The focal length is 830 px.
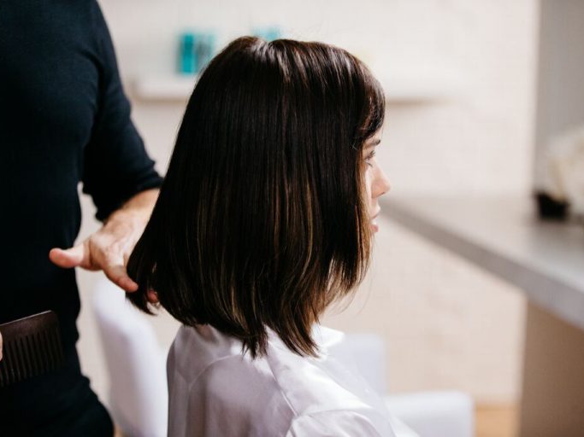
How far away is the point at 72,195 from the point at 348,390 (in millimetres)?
483

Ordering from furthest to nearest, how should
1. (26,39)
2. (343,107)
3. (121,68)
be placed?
(121,68)
(26,39)
(343,107)

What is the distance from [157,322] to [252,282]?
2.34 m

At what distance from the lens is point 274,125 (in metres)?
0.88

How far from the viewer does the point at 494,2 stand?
3.22 meters

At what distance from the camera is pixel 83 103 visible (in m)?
1.15

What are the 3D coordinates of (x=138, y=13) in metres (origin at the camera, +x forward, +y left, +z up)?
(2.98, 0.55, 0.74)

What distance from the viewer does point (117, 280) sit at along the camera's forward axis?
1.01m

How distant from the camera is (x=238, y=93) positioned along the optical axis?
2.91ft

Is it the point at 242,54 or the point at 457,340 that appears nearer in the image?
the point at 242,54

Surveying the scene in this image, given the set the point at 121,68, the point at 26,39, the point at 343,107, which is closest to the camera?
the point at 343,107

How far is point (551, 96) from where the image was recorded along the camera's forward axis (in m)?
2.19

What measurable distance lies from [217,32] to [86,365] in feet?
4.47

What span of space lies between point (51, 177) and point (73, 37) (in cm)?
20

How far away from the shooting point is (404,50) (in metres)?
3.18

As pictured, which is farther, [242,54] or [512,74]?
[512,74]

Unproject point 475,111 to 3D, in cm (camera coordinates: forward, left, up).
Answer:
(328, -73, 42)

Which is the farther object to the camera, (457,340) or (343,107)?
(457,340)

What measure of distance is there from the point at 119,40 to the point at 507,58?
1500mm

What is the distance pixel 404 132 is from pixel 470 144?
0.28 meters

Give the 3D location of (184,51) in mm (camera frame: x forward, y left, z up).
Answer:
(2968, 387, 601)

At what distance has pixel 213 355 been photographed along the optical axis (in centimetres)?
95

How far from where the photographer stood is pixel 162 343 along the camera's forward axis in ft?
10.6
